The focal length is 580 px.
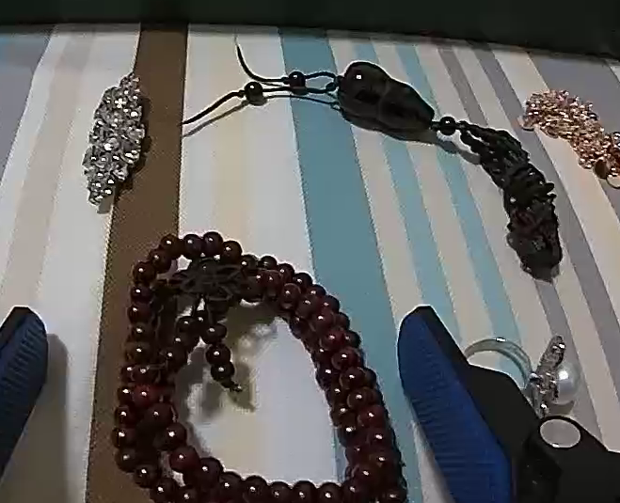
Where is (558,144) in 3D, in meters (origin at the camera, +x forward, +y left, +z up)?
(0.187, -0.087, 0.034)

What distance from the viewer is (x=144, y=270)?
11.7 cm

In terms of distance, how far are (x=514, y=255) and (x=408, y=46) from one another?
94 mm

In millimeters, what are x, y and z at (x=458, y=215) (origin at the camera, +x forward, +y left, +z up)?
(161, -42, 9)

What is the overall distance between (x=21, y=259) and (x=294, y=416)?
7.4 centimetres

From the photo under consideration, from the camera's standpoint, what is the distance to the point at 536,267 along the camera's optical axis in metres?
0.154

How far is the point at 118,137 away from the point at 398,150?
0.082m

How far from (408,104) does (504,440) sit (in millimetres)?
113

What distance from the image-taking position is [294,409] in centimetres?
12.1

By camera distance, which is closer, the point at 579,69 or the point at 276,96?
the point at 276,96

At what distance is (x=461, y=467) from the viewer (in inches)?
3.58

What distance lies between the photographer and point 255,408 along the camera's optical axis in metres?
0.120

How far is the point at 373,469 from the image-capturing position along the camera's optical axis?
0.351ft

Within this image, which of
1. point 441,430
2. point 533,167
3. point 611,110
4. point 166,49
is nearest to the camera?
point 441,430

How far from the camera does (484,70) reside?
0.204 m

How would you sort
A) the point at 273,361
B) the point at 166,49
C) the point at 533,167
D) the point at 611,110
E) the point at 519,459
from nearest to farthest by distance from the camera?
the point at 519,459 < the point at 273,361 < the point at 533,167 < the point at 166,49 < the point at 611,110

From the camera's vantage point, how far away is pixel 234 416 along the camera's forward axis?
118mm

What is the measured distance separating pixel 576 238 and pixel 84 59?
6.54 inches

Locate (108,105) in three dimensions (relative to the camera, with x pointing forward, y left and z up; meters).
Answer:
(0.150, 0.055, 0.040)

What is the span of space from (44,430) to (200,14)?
0.147 m

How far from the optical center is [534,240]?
150mm

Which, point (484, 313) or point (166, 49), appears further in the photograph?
point (166, 49)
